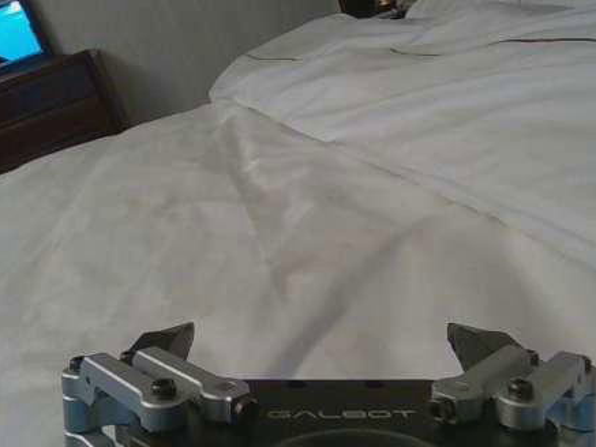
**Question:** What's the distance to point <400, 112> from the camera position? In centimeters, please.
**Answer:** 54.9

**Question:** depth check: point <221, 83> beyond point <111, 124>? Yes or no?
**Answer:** no

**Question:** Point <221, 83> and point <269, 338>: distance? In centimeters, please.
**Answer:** 126.7

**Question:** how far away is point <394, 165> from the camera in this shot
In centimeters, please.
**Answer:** 54.0

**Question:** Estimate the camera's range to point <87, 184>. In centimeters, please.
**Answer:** 94.2

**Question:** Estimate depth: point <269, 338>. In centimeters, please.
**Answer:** 35.6

